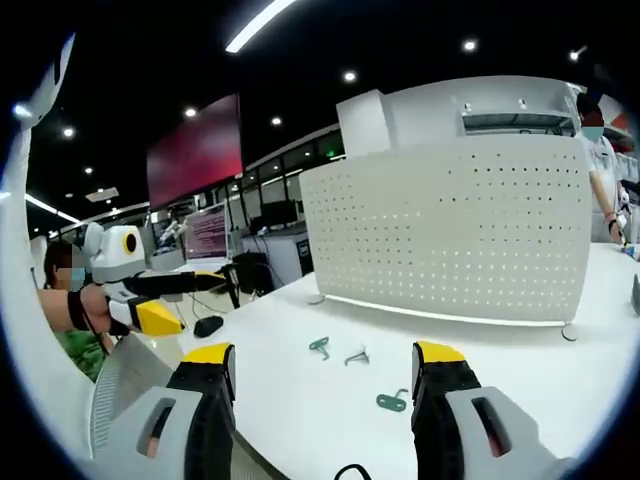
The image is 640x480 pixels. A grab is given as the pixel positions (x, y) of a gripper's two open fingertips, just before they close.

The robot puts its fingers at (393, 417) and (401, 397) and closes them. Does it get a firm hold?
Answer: Yes

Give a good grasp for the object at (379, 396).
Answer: [[373, 398], [410, 410]]

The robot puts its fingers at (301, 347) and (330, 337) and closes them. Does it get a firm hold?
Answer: No

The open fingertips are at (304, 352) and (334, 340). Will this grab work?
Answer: Yes

